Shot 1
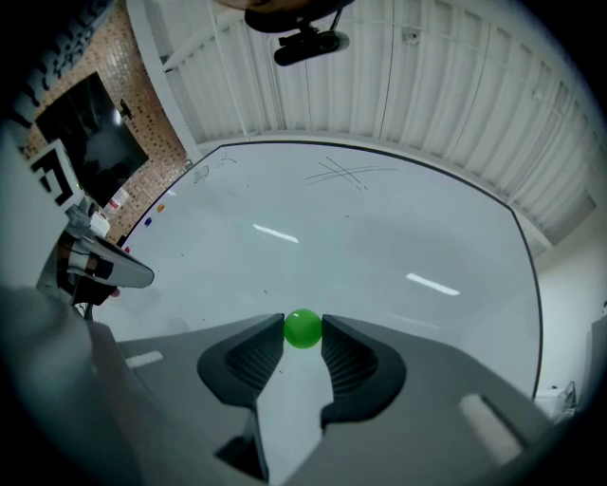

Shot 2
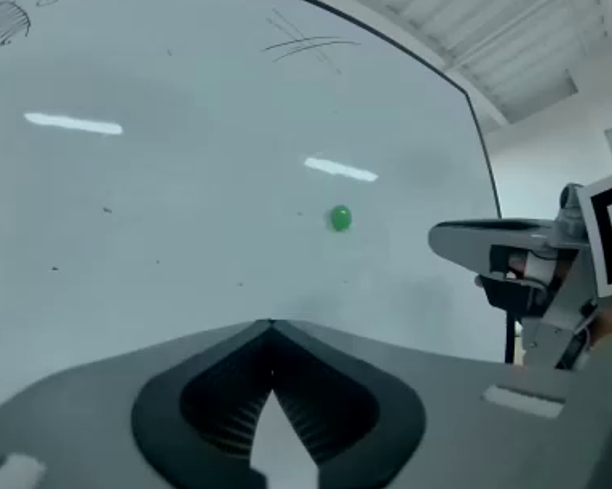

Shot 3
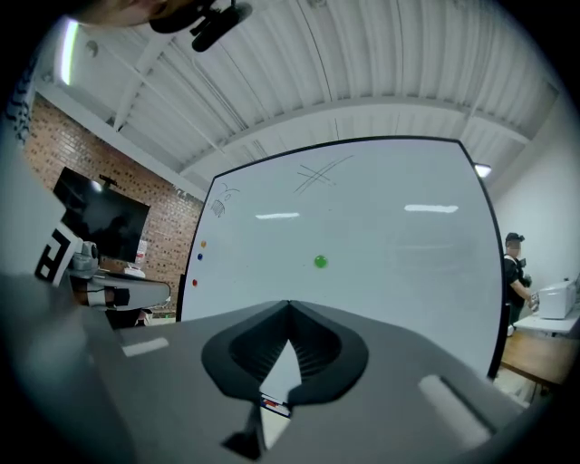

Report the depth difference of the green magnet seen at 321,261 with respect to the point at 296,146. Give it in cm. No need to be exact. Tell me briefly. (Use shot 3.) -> Looks like -155 centimetres.
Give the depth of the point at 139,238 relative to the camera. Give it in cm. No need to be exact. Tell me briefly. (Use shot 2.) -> Roughly 19 centimetres from the viewpoint.
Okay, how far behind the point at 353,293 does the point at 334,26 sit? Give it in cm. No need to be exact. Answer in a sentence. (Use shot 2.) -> The point at 334,26 sits 7 centimetres further back.
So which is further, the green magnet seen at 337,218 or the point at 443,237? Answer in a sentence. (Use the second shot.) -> The green magnet seen at 337,218 is further away.
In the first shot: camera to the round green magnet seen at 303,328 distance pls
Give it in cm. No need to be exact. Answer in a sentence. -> It's roughly 10 centimetres from the lens.
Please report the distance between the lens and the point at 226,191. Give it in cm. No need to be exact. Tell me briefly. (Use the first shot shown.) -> Approximately 32 centimetres.
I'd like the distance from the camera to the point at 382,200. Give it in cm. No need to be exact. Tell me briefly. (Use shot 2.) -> 35 centimetres.
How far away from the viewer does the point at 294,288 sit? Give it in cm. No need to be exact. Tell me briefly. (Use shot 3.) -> Roughly 35 centimetres from the viewpoint.
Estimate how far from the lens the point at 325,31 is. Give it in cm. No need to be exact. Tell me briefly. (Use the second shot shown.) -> Close to 35 centimetres.
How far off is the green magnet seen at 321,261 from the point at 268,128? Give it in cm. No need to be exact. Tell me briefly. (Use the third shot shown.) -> Around 176 centimetres.
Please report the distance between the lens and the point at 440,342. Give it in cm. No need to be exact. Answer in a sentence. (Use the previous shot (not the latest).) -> Its depth is about 38 centimetres.
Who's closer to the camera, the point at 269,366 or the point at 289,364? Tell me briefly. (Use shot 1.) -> The point at 269,366.
